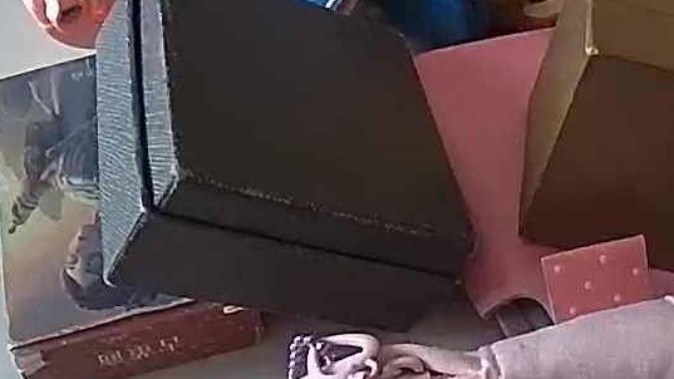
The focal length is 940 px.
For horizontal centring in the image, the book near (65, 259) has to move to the right.
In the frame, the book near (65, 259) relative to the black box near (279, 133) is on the left.
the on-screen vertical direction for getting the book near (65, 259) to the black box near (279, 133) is up
